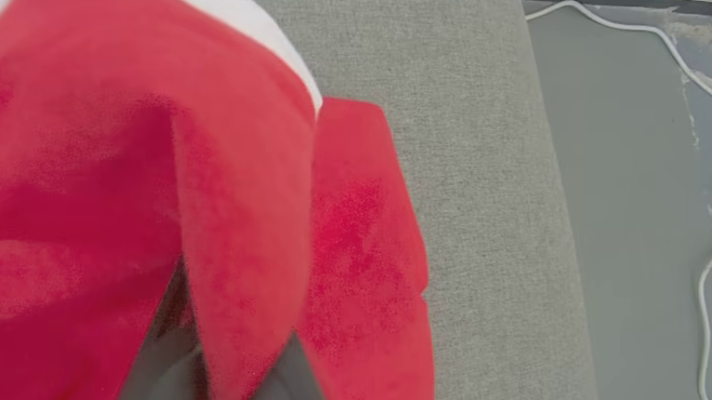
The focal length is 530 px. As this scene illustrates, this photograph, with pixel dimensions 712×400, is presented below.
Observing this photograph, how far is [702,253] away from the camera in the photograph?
2.570 feet

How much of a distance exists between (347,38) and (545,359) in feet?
0.620

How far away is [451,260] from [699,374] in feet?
2.096

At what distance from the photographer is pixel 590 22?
0.796 meters

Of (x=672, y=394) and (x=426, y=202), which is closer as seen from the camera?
(x=426, y=202)

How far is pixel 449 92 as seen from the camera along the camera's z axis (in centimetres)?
29.6

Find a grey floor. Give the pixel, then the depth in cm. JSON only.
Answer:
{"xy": [629, 269], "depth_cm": 73.9}

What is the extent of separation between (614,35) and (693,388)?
0.468m

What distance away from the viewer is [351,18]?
0.281 meters

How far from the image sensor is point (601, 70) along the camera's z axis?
2.573ft

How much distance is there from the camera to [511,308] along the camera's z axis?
0.284 m

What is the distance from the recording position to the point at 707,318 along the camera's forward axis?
0.768m

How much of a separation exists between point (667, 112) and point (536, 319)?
0.635m

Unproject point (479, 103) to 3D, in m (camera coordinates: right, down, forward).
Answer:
(0.064, -0.052, 0.304)

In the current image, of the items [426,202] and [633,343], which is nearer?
[426,202]

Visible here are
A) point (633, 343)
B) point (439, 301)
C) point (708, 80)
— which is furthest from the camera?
point (708, 80)

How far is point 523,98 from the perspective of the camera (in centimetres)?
32.1

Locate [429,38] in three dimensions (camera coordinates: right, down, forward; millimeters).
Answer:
(38, -88, 301)

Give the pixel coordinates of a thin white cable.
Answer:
[706,333]
